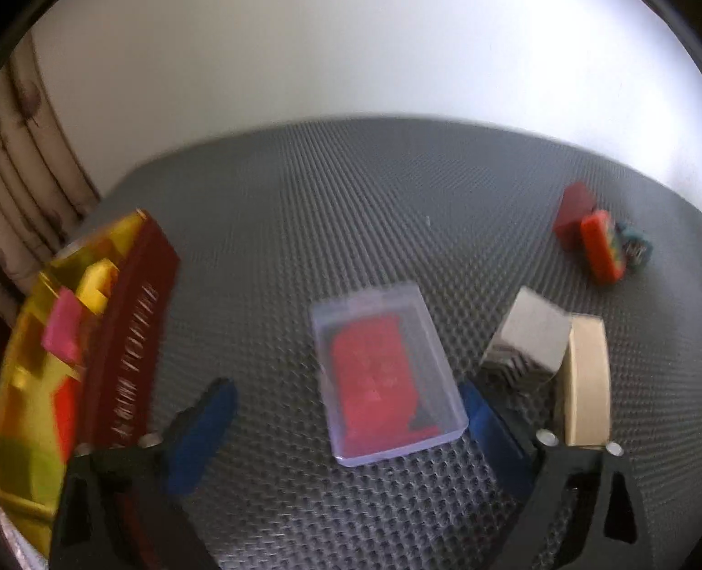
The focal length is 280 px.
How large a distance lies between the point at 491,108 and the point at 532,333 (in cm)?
32.7

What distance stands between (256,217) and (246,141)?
208mm

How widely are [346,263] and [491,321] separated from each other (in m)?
0.092

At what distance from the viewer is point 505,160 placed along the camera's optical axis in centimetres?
24.4

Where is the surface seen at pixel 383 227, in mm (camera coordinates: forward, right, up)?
(191, 22, 40)

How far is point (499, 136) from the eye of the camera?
0.283m

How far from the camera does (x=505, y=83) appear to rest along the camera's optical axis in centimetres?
24.5

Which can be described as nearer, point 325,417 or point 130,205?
point 325,417

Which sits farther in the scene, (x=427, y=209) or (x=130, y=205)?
(x=130, y=205)

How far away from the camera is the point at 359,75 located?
28.7cm

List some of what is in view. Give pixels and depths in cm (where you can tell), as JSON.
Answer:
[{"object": "red toffee tin", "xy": [123, 338], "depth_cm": 11.4}, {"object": "beige block", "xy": [583, 379], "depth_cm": 8.7}, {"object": "red card", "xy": [383, 370]}, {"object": "white block", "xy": [528, 338], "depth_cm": 9.9}]

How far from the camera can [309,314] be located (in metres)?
0.154

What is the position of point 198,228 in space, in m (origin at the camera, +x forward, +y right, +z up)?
(0.224, -0.137, 0.052)

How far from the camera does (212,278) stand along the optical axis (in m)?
0.181

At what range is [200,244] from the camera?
209mm

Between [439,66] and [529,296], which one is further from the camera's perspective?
[439,66]

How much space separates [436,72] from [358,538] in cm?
42.4

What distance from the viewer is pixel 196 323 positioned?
159mm
